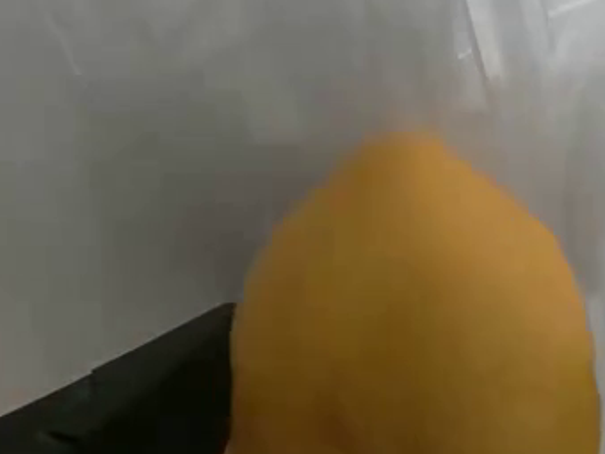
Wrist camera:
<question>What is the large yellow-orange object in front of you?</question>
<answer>It looks like a lemon.</answer>
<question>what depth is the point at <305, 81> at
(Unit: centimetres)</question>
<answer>Looks like 10.3 cm.</answer>
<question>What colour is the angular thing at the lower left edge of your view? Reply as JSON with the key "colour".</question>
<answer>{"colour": "black"}</answer>
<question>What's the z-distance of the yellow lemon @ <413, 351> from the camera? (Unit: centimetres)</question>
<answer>Roughly 8.1 cm from the viewpoint.</answer>
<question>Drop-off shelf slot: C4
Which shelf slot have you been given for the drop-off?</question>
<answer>C4</answer>
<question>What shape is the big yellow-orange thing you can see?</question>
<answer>Rounded, with a blunt tip</answer>
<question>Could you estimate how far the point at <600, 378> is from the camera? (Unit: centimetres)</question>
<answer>I'd estimate 12.3 cm.</answer>
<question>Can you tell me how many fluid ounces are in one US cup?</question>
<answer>8 fluid ounces</answer>
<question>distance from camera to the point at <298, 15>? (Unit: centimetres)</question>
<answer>Close to 9.9 cm.</answer>
